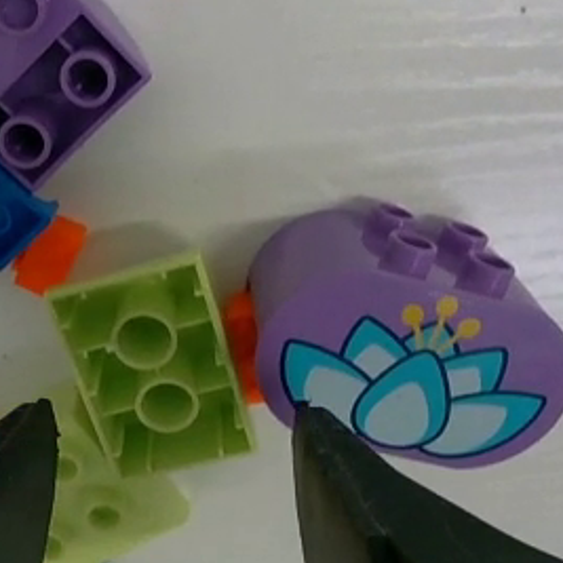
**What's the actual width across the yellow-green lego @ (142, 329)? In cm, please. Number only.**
3.1

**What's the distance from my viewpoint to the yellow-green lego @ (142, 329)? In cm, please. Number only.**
16.8

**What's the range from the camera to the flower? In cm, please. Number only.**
15.9

